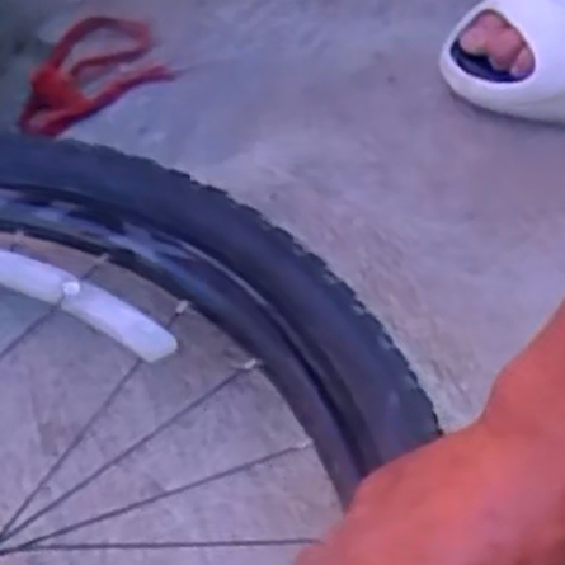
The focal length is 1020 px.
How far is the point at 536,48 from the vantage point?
2.276 feet

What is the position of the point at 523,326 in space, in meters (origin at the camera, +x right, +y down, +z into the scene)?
(0.146, 0.027, 0.624)

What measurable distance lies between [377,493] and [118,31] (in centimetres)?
50.9

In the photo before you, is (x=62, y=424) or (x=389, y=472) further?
(x=62, y=424)

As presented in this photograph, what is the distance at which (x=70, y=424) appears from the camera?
23.38 inches

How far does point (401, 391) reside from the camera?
483 millimetres

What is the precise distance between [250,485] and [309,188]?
21.6 cm

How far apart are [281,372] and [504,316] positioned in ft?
0.582

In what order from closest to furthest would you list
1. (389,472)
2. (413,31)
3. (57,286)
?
(389,472), (57,286), (413,31)

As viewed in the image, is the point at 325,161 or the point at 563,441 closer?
the point at 563,441

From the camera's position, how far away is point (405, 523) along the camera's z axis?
1.250 feet

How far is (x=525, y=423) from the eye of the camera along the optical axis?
14.56 inches

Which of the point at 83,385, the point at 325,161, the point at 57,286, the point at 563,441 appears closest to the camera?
the point at 563,441

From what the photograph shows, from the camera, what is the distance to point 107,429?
1.946 feet

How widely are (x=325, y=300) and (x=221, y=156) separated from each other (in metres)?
0.223

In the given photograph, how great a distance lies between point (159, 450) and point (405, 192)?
0.789 feet

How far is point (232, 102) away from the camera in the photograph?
2.475 feet

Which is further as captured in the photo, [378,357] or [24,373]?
[24,373]

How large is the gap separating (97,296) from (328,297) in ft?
0.406

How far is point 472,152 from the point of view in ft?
2.284

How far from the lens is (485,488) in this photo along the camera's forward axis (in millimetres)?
370

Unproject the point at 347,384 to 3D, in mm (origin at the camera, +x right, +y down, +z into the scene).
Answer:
(31, 49, 492)

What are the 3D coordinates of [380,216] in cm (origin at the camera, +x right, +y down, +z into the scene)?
(6.4, -4.3, 67.8)
